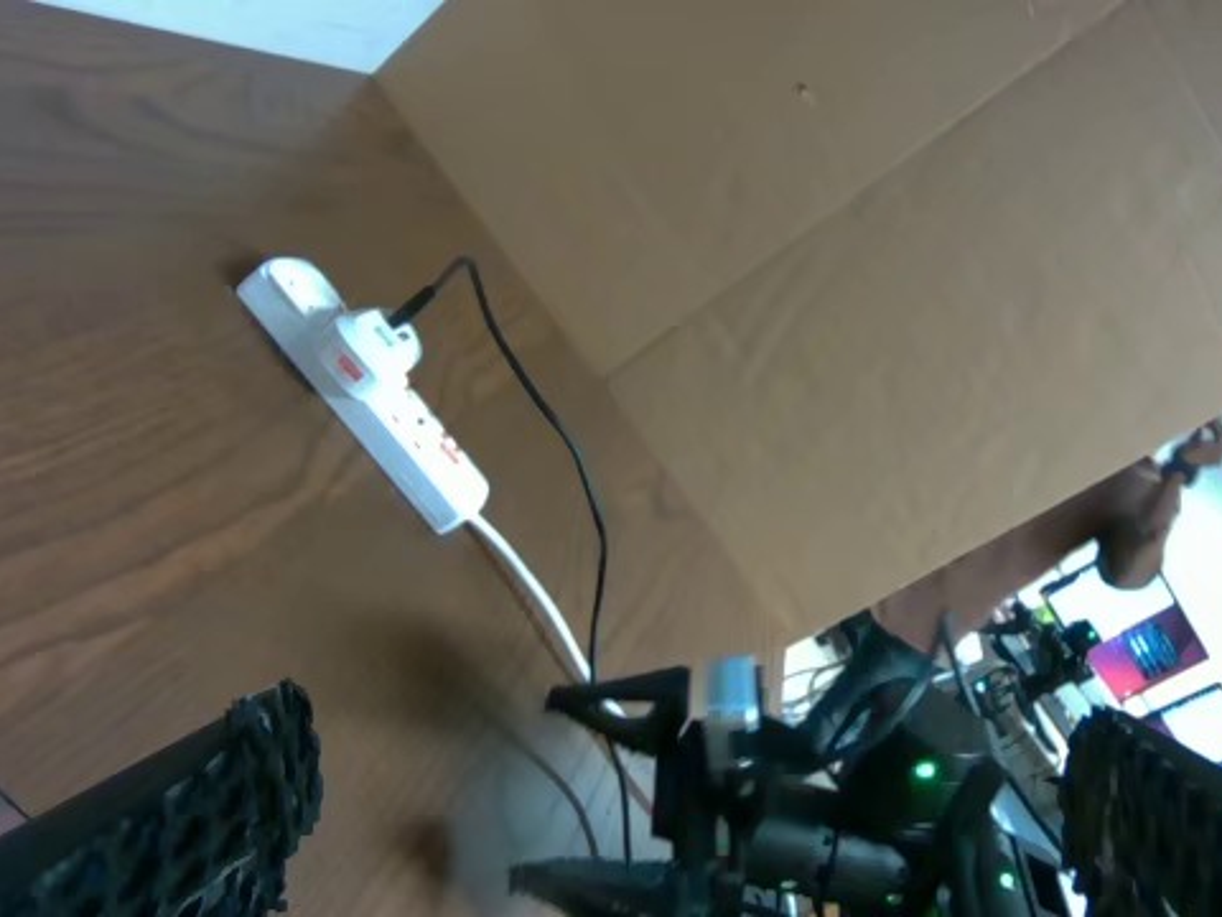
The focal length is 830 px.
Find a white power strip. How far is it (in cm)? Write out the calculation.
Location: (288, 294)
Edge pixels: (274, 257), (482, 502)
Apparent size = sqrt((482 - 274)^2 + (502 - 257)^2) = 321 px
Real size ≈ 20.7 cm
Distance = focal length * real size / apparent size = 830 * 20.7 / 321 = 53.5 cm
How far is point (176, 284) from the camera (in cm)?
48.2
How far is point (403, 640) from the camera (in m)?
0.480
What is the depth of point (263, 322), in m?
0.524
